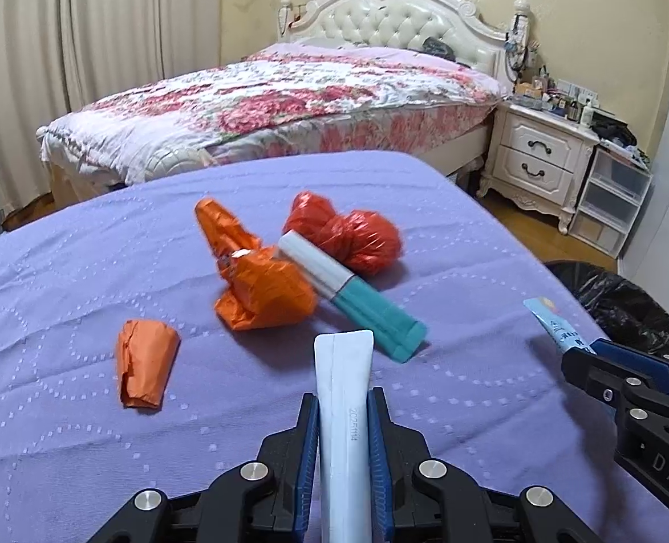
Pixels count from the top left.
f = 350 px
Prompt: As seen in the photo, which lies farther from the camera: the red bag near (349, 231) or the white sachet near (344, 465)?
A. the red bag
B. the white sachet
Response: A

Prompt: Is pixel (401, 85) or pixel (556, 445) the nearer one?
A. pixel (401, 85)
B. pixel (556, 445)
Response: B

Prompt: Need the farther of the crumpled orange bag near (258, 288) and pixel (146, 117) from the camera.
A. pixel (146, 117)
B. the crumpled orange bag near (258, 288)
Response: A

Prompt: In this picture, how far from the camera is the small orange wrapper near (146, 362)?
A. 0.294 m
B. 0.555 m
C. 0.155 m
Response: C

